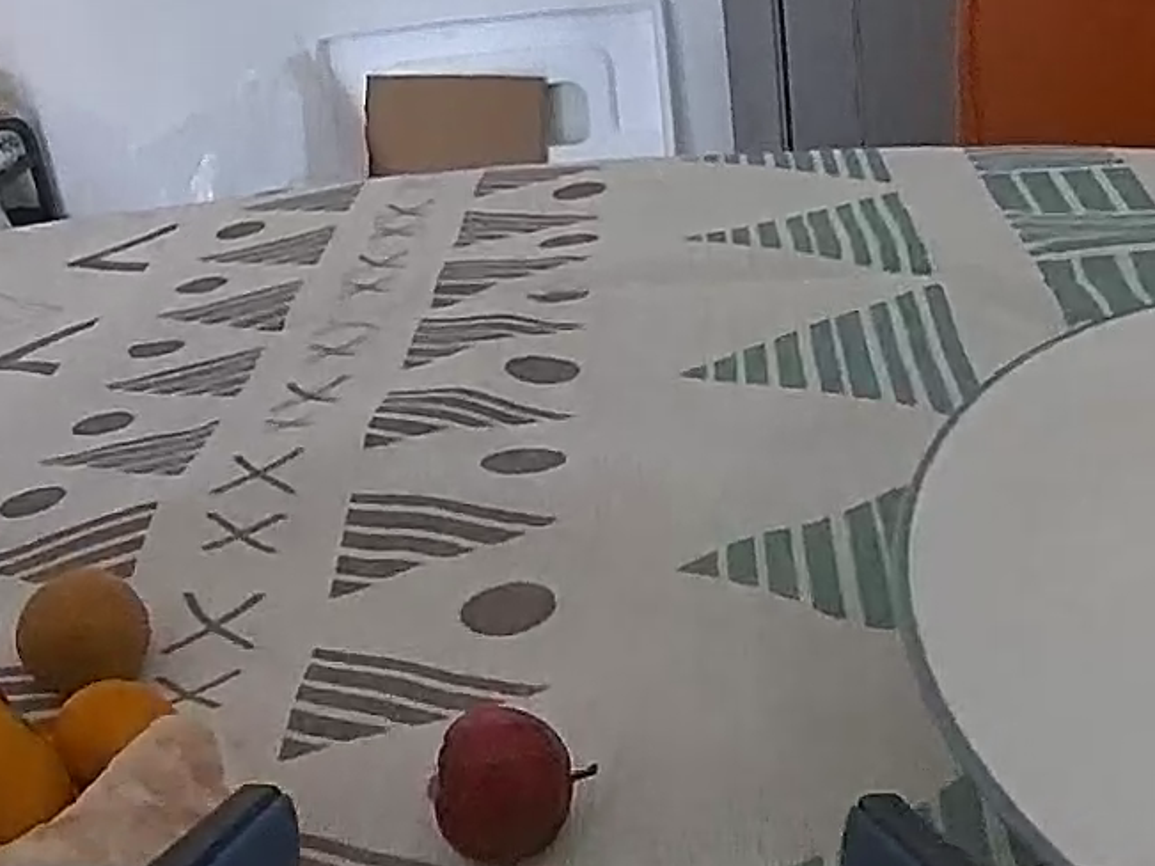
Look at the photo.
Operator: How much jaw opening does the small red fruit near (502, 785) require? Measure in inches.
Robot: 0.9 in.
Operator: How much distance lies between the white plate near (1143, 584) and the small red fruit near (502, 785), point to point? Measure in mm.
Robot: 120 mm.
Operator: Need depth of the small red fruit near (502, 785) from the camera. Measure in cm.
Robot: 20.4 cm.
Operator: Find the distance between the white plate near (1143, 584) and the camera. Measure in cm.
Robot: 22.4 cm.
